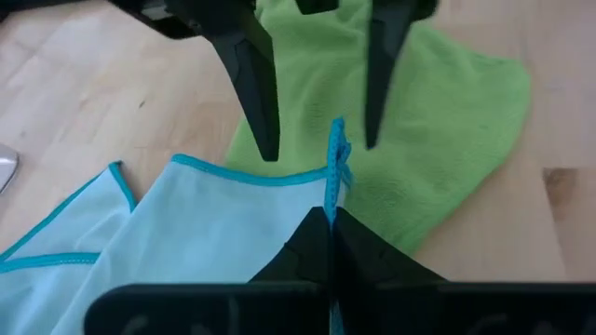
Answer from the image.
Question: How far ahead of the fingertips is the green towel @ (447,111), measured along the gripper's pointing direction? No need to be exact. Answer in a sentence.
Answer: That'd be 3 inches.

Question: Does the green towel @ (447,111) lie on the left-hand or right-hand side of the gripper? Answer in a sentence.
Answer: I'm going with right.

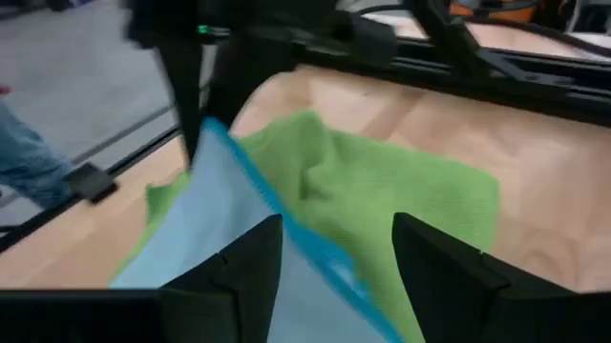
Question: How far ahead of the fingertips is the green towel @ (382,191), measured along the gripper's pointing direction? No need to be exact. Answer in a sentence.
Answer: That'd be 3 inches.

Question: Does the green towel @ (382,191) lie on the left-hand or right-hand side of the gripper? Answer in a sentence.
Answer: I'm going with right.

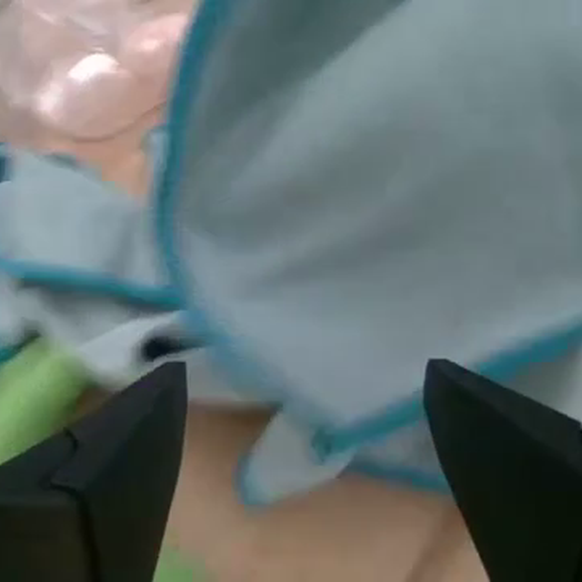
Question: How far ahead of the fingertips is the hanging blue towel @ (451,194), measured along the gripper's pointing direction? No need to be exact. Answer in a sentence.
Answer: That'd be 2 inches.

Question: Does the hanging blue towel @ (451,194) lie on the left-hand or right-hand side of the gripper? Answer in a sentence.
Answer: I'm going with right.

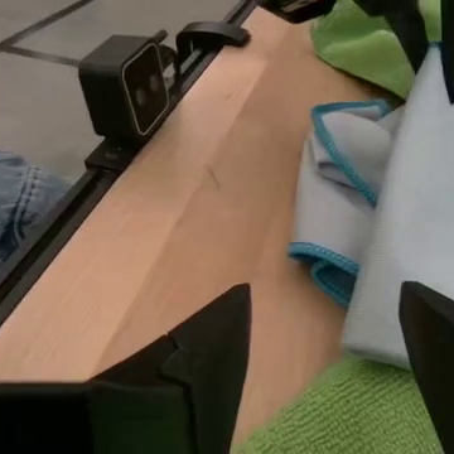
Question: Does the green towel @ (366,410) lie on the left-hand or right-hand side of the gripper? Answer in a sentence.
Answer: I'm going with right.

